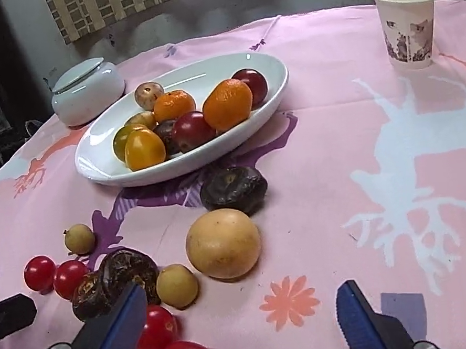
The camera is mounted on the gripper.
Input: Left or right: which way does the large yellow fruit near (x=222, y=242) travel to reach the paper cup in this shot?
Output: right
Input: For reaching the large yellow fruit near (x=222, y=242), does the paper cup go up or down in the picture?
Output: down
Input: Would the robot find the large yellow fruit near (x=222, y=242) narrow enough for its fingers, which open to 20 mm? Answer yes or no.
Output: no
